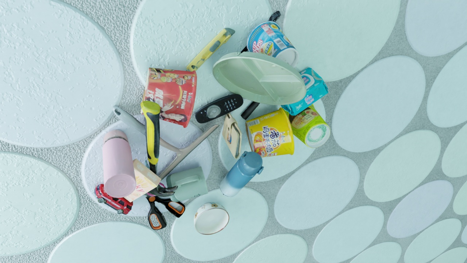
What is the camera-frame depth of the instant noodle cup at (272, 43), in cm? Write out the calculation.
Edge pixels: (247, 37), (297, 54)
Physical span across the line of sight ≈ 12.7 cm
Apparent span = √((297 − 247)² + (54 − 37)²) = 53 px
Focal length ≈ 330 px
Distance = focal length × physical span / apparent span = 330 × 12.7 / 53 = 79.1 cm
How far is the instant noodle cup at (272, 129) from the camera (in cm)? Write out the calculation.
Edge pixels: (280, 107), (279, 155)
Physical span across the line of sight ≈ 13.3 cm
Apparent span = √((280 − 279)² + (155 − 107)²) = 48 px
Distance = focal length × physical span / apparent span = 330 × 13.3 / 48 = 91.4 cm
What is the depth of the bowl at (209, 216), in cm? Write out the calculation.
Edge pixels: (194, 218), (229, 218)
Physical span across the line of sight ≈ 11.3 cm
Apparent span = 229 − 194 = 35 px
Distance = focal length × physical span / apparent span = 330 × 11.3 / 35 = 106.5 cm
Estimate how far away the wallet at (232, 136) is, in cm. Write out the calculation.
Edge pixels: (228, 113), (236, 159)
Physical span across the line of sight ≈ 12.5 cm
Apparent span = √((236 − 228)² + (159 − 113)²) = 47 px
Distance = focal length × physical span / apparent span = 330 × 12.5 / 47 = 87.8 cm
